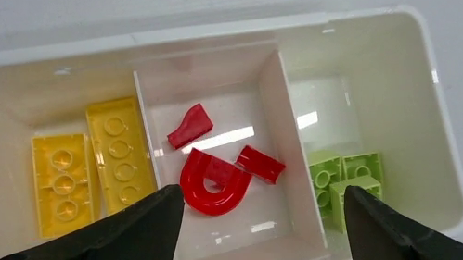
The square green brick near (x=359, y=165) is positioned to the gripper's right.
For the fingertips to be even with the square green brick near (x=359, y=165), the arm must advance 0.09 m.
